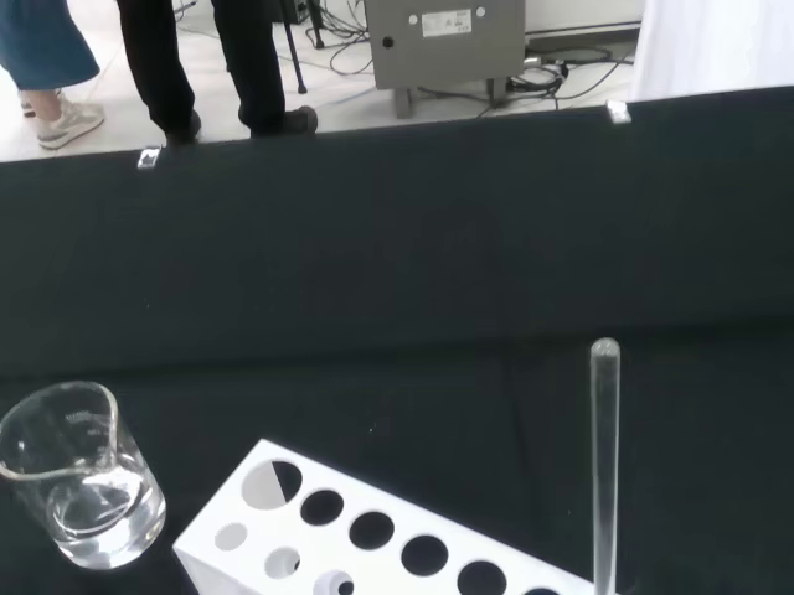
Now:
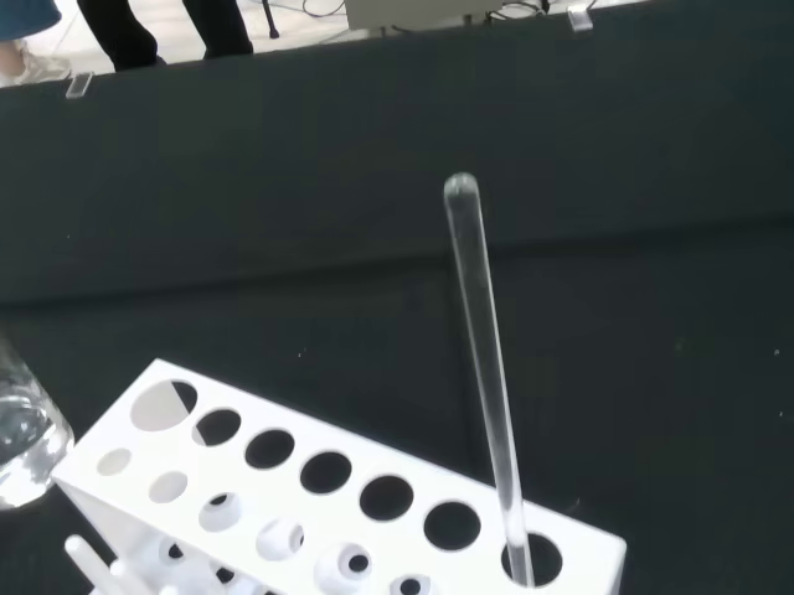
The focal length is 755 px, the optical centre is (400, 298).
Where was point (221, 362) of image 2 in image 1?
[298, 434]
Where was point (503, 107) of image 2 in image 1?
[550, 195]
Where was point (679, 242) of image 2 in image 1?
[721, 336]
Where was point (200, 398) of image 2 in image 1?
[304, 479]
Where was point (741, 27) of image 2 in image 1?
[771, 127]
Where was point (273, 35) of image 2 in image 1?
[301, 90]
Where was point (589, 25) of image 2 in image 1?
[628, 118]
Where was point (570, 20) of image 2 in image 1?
[608, 113]
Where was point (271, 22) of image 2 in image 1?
[299, 79]
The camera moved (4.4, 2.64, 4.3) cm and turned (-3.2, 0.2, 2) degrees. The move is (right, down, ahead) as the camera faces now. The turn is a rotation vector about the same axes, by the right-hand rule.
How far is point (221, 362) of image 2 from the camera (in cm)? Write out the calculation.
Same point in image 1: (298, 434)
Lens distortion: small
Without the rotation = (298, 434) rotated by (3.2, -0.2, -2) degrees = (300, 394)
Parallax in x = 300 - 221 = 79 px
Pixels from centre = 300 - 400 = -100 px
Depth = (focal length * move right - pixels from centre * move ahead) / parallax = (755 * 4.4 - (-100) * 4.3) / 79 = (3322 - (-430)) / 79 = 3752 / 79 = 47.5 cm
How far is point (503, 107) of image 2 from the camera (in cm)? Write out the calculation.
Same point in image 1: (550, 195)
Lens distortion: small
Without the rotation = (550, 195) rotated by (3.2, -0.2, -2) degrees = (544, 147)
Parallax in x = 544 - 503 = 41 px
Pixels from centre = 544 - 400 = 144 px
Depth = (focal length * move right - pixels from centre * move ahead) / parallax = (755 * 4.4 - 144 * 4.3) / 41 = (3322 - 619.2) / 41 = 2702.8 / 41 = 65.9 cm
